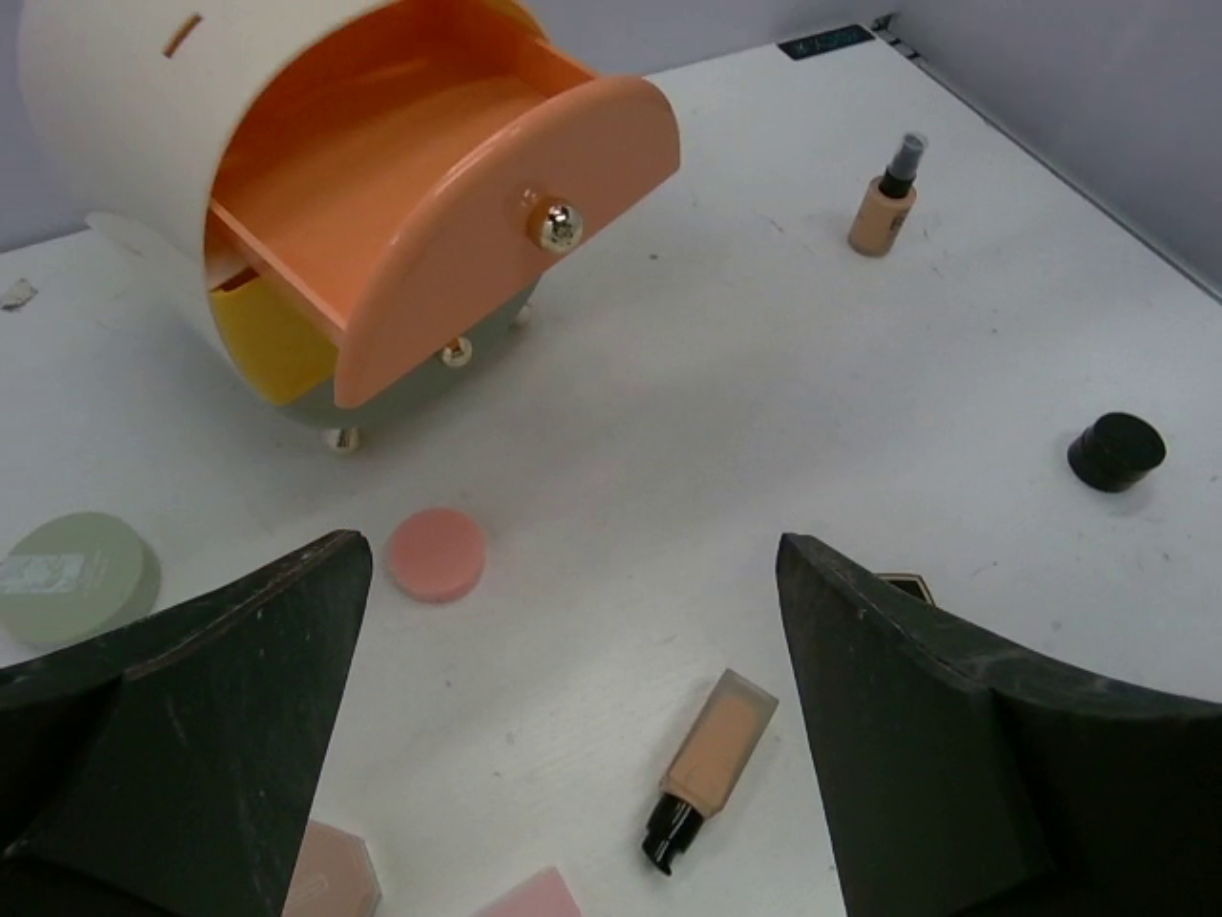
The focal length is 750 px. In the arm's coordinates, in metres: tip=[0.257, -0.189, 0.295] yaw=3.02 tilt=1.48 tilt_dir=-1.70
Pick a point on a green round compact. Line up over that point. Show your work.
Green round compact: pixel (75, 574)
Going straight down, the gripper lands at: (547, 804)
Error right in the picture ≈ -0.262 m
Error up in the picture ≈ 0.105 m
Picture right, in the arm's axes = (cos(yaw), sin(yaw)) = (cos(3.02), sin(3.02)) = (-0.993, 0.121)
Picture up, in the arm's axes = (-sin(yaw), cos(yaw)) = (-0.121, -0.993)
Move = error right · picture right + error up · picture up = -0.262 · (-0.993, 0.121) + 0.105 · (-0.121, -0.993) = (0.247, -0.136) m
Target = tip + move = (0.257, -0.189) + (0.247, -0.136) = (0.504, -0.325) m
Distance to move = √(0.247² + (-0.136)²) = 0.282 m
Lined up to begin with (within 0.02 m)? 0.282 ≥ 0.02, so no
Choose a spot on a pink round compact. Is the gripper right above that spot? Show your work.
Pink round compact: pixel (436, 554)
Going straight down, the gripper lands at: (547, 804)
Error right in the picture ≈ -0.070 m
Error up in the picture ≈ 0.130 m
Picture right, in the arm's axes = (cos(yaw), sin(yaw)) = (cos(3.02), sin(3.02)) = (-0.993, 0.121)
Picture up, in the arm's axes = (-sin(yaw), cos(yaw)) = (-0.121, -0.993)
Move = error right · picture right + error up · picture up = -0.070 · (-0.993, 0.121) + 0.130 · (-0.121, -0.993) = (0.054, -0.138) m
Target = tip + move = (0.257, -0.189) + (0.054, -0.138) = (0.311, -0.327) m
Distance to move = √(0.054² + (-0.138)²) = 0.148 m
Lined up (within 0.02 m)? 0.148 ≥ 0.02, so no
